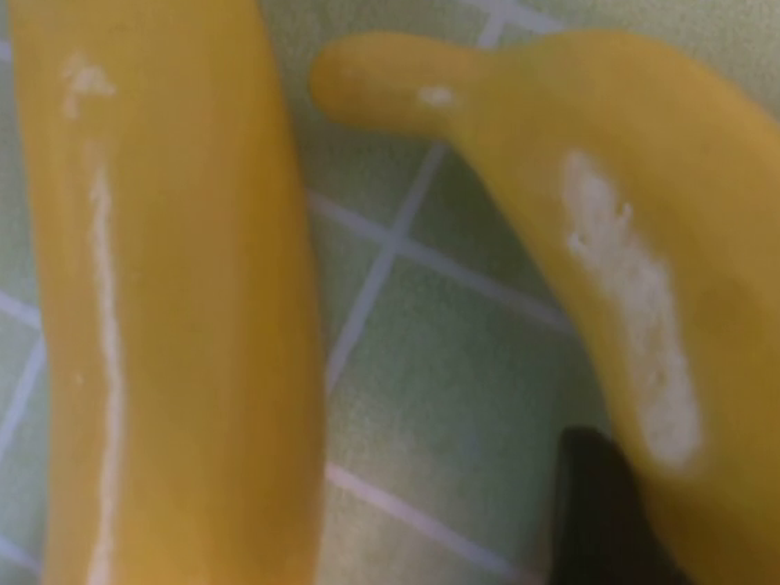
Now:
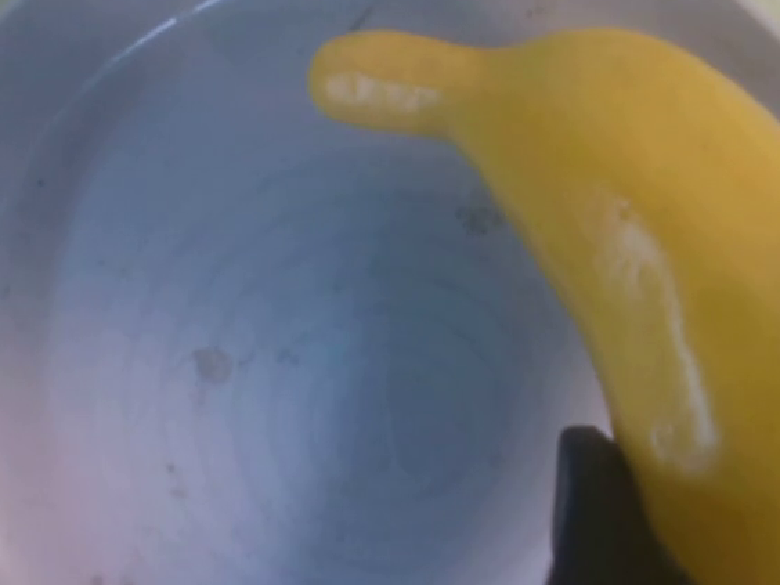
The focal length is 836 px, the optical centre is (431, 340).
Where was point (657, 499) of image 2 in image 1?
on the gripper
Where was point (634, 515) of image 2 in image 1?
on the gripper
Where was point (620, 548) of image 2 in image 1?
on the gripper
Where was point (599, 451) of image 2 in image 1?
on the gripper
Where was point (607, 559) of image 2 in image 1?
on the gripper
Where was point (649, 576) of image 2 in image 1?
on the gripper
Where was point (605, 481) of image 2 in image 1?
on the gripper
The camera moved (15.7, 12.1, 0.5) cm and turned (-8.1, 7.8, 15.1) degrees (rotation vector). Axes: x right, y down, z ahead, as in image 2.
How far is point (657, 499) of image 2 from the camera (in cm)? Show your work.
Same point in image 1: it moves with the camera, so can't triangulate
Estimated depth ≈ 10.5 cm
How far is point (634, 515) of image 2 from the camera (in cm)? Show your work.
Same point in image 1: it moves with the camera, so can't triangulate
Estimated depth ≈ 9.1 cm
